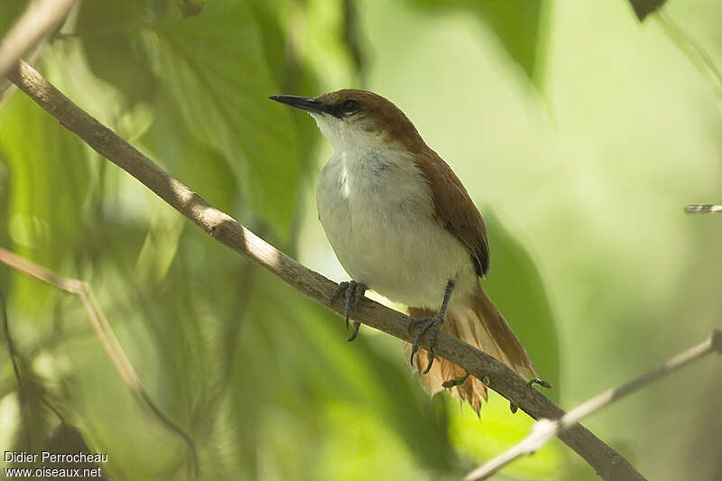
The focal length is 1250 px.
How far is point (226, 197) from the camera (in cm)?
40.1
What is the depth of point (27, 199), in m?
0.382
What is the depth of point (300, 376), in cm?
41.0
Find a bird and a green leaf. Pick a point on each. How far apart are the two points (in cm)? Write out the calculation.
Bird: at (408, 235), depth ≈ 39.7 cm
Green leaf: at (523, 300), depth ≈ 38.5 cm
Offset in the image plane ≈ 4.1 cm
Depth offset = 39.7 − 38.5 = 1.2 cm
Straight-line distance = √(offset in the image plane² + depth offset²) = √(4.1² + 1.2²) = 4.3 cm
